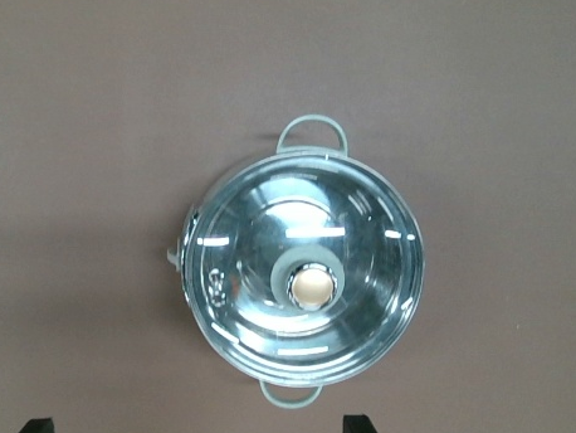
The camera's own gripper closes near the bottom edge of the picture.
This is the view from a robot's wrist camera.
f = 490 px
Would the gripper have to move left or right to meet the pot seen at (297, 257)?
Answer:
right
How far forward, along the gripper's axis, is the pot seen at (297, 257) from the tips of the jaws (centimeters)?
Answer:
roughly 29.1 centimeters
